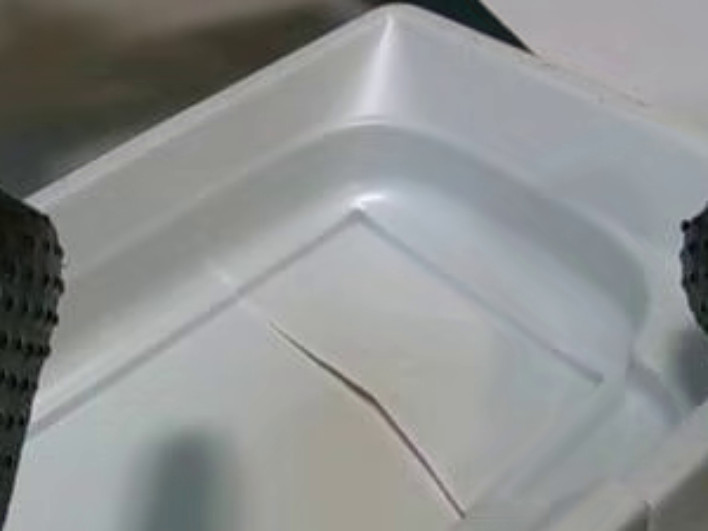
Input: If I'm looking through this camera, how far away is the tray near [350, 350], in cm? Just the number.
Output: 15.5
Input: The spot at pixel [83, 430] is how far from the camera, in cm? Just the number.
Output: 15.0
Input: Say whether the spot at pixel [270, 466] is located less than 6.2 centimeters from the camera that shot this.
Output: no
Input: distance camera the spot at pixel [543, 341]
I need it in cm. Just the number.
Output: 15.0
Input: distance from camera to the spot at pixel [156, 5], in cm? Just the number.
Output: 23.2
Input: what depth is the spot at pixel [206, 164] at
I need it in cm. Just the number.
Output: 16.3
